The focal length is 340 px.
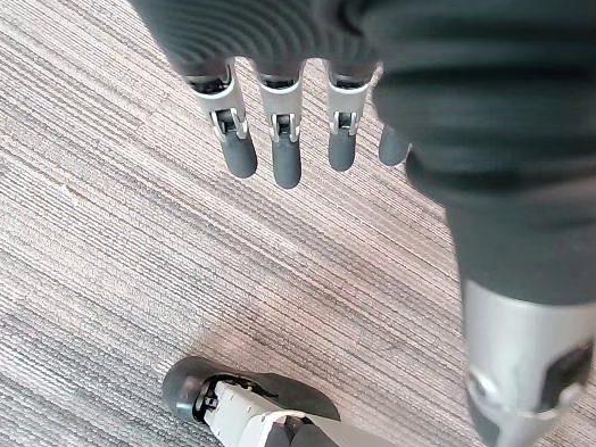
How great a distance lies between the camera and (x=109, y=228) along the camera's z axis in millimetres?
382

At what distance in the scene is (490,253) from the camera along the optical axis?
6.0cm

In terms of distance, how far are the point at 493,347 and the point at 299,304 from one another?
0.348 m

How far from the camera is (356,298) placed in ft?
1.378

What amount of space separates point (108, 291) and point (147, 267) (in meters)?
0.044

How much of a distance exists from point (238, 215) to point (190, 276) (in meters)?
0.090

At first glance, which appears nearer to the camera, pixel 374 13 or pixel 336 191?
pixel 374 13

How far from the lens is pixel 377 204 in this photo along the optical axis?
46.4 cm

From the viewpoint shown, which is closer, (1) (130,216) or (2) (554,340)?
(2) (554,340)

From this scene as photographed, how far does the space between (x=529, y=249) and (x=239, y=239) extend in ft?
1.214

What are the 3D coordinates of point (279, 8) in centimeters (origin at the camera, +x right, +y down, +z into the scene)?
(-0.4, -4.1, 6.6)

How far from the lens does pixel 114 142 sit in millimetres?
407

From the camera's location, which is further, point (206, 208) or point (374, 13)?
point (206, 208)

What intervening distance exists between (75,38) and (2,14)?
0.085 m

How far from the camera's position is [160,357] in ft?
1.189

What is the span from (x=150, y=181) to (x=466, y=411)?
18.52 inches

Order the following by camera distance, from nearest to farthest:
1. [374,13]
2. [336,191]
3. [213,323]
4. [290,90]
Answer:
1. [374,13]
2. [290,90]
3. [213,323]
4. [336,191]

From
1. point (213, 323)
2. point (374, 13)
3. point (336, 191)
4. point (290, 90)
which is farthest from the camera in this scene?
point (336, 191)

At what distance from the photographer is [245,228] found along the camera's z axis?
16.33 inches

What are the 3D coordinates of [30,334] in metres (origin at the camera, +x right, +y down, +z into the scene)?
(-0.264, 0.110, 0.344)

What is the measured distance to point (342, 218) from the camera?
446 millimetres

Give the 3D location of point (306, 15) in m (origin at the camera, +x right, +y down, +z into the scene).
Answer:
(0.002, -0.040, 0.066)

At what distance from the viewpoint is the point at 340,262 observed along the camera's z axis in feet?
1.407
